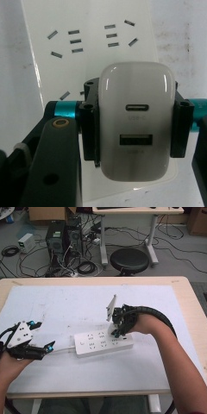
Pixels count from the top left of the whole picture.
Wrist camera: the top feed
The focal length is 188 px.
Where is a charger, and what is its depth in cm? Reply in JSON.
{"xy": [135, 125], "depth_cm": 8.9}
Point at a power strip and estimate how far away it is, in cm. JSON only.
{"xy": [89, 47], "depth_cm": 12.9}
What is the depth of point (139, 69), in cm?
8.6
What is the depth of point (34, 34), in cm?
12.5
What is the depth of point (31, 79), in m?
0.153
